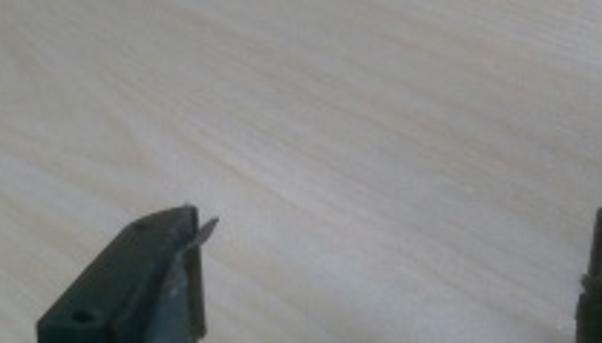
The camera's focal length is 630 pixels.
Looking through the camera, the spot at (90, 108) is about 17.8 centimetres away.
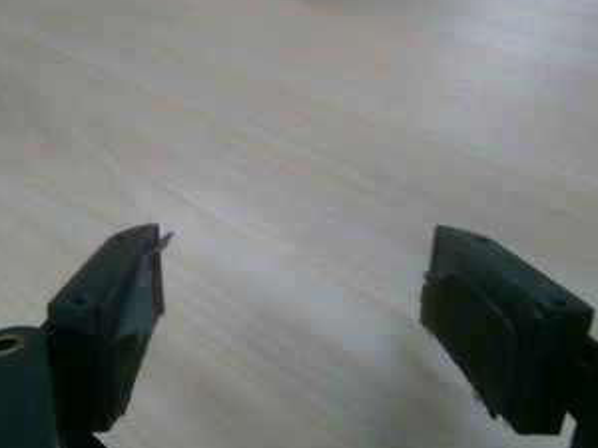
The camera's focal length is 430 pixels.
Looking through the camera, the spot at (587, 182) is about 14.6 centimetres away.
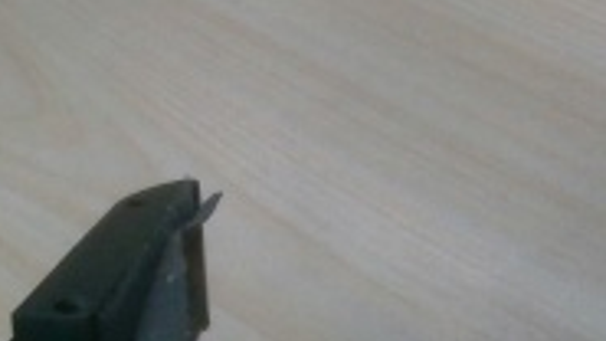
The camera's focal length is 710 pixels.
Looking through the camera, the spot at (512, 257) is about 13.5 centimetres away.
